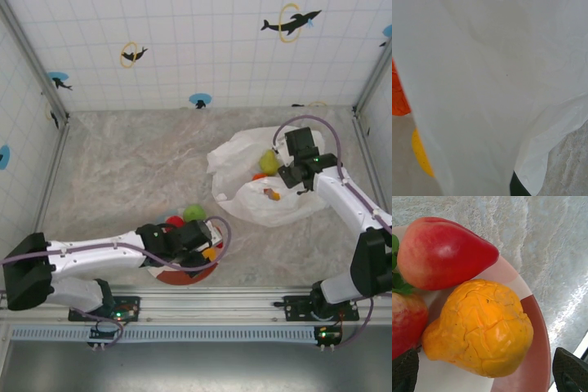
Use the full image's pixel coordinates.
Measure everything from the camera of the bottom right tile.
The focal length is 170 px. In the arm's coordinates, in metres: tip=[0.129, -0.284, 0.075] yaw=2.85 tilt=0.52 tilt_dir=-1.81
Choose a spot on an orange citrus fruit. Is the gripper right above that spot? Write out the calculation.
Orange citrus fruit: at (479, 328)
Spot straight below the gripper: (485, 357)
Error right in the image ≈ -0.004 m
Error up in the image ≈ 0.017 m
Image right, in the arm's axes = (cos(yaw), sin(yaw)) = (cos(2.85), sin(2.85)) = (-0.958, 0.287)
Image up, in the arm's axes = (-sin(yaw), cos(yaw)) = (-0.287, -0.958)
Move = error right * image right + error up * image up = -0.004 * (-0.958, 0.287) + 0.017 * (-0.287, -0.958) = (-0.001, -0.017) m
New position = tip + move = (0.129, -0.284) + (-0.001, -0.017) = (0.128, -0.301) m
Length of the move = sqrt((-0.001)^2 + (-0.017)^2) = 0.017 m
Lined up (within 0.02 m)? 0.017 < 0.02, so yes
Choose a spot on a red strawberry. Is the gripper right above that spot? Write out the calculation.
Red strawberry: at (442, 251)
Spot straight below the gripper: (485, 357)
Error right in the image ≈ -0.027 m
Error up in the image ≈ 0.063 m
Image right, in the arm's axes = (cos(yaw), sin(yaw)) = (cos(2.85), sin(2.85)) = (-0.958, 0.287)
Image up, in the arm's axes = (-sin(yaw), cos(yaw)) = (-0.287, -0.958)
Move = error right * image right + error up * image up = -0.027 * (-0.958, 0.287) + 0.063 * (-0.287, -0.958) = (0.008, -0.068) m
New position = tip + move = (0.129, -0.284) + (0.008, -0.068) = (0.137, -0.352) m
Length of the move = sqrt(0.008^2 + (-0.068)^2) = 0.068 m
Lined up (within 0.02 m)? 0.068 >= 0.02, so no
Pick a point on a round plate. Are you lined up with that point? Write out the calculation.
Round plate: at (536, 337)
Spot straight below the gripper: (485, 357)
Error right in the image ≈ 0.044 m
Error up in the image ≈ 0.000 m
Image right, in the arm's axes = (cos(yaw), sin(yaw)) = (cos(2.85), sin(2.85)) = (-0.958, 0.287)
Image up, in the arm's axes = (-sin(yaw), cos(yaw)) = (-0.287, -0.958)
Move = error right * image right + error up * image up = 0.044 * (-0.958, 0.287) + 0.000 * (-0.287, -0.958) = (-0.042, 0.013) m
New position = tip + move = (0.129, -0.284) + (-0.042, 0.013) = (0.087, -0.271) m
Length of the move = sqrt((-0.042)^2 + 0.013^2) = 0.044 m
Lined up (within 0.02 m)? 0.044 >= 0.02, so no
